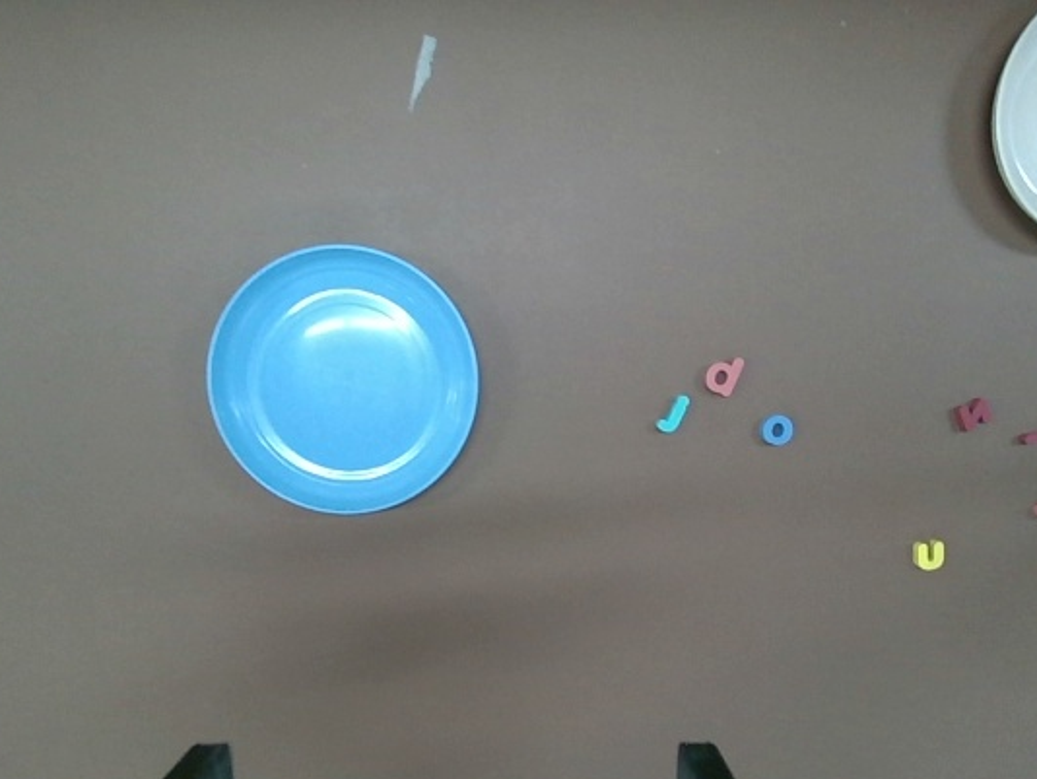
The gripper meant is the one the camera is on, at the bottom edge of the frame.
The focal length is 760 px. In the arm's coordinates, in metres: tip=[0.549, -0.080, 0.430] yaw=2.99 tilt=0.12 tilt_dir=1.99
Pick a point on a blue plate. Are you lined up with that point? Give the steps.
Blue plate: at (340, 373)
Where the gripper would land: (454, 452)
Error right in the picture ~ -0.085 m
Error up in the picture ~ 0.060 m
Picture right, in the arm's axes = (cos(yaw), sin(yaw)) = (cos(2.99), sin(2.99)) = (-0.989, 0.151)
Picture up, in the arm's axes = (-sin(yaw), cos(yaw)) = (-0.151, -0.989)
Move = error right * picture right + error up * picture up = -0.085 * (-0.989, 0.151) + 0.060 * (-0.151, -0.989) = (0.075, -0.072) m
New position = tip + move = (0.549, -0.080) + (0.075, -0.072) = (0.624, -0.152) m
Distance to move = sqrt(0.075**2 + (-0.072)**2) = 0.104 m
Lined up (within 0.02 m)? 0.104 >= 0.02, so no
